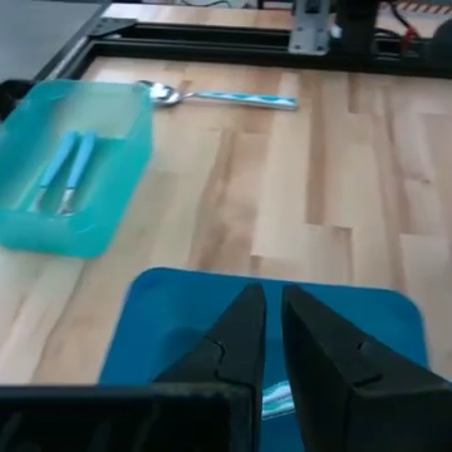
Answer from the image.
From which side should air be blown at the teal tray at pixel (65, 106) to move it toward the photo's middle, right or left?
left

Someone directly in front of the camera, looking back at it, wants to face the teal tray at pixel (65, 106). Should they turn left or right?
right

